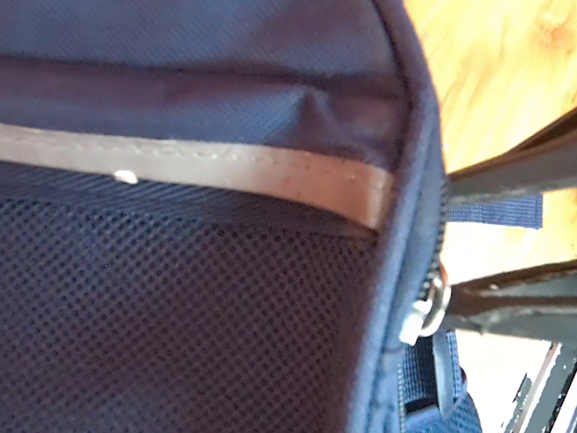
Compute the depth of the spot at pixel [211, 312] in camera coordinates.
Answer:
Depth: 3.8 inches.
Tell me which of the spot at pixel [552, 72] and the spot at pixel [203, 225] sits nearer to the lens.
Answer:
Pretty sure it's the spot at pixel [203, 225].
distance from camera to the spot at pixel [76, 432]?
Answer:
Somewhere near 4.0 inches.
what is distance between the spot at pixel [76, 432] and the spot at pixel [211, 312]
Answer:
Around 1.4 inches.
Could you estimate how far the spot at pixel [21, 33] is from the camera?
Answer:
3.8 inches or so.
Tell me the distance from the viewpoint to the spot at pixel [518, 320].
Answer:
About 3.9 inches.
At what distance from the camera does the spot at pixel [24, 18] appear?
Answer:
Its depth is about 3.8 inches.
